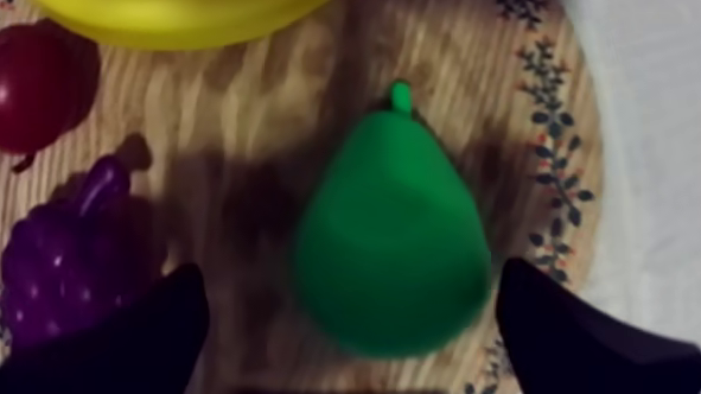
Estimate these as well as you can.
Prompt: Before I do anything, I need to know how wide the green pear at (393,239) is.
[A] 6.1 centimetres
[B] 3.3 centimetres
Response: [A]

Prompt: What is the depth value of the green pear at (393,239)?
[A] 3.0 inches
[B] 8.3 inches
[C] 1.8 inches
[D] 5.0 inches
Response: [D]

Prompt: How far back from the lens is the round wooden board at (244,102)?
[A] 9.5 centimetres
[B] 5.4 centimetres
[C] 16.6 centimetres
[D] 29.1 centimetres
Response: [C]

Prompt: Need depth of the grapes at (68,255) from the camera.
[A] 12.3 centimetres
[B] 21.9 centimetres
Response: [A]

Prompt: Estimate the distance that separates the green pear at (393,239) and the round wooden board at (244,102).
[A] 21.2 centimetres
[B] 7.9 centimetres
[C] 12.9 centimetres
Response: [B]

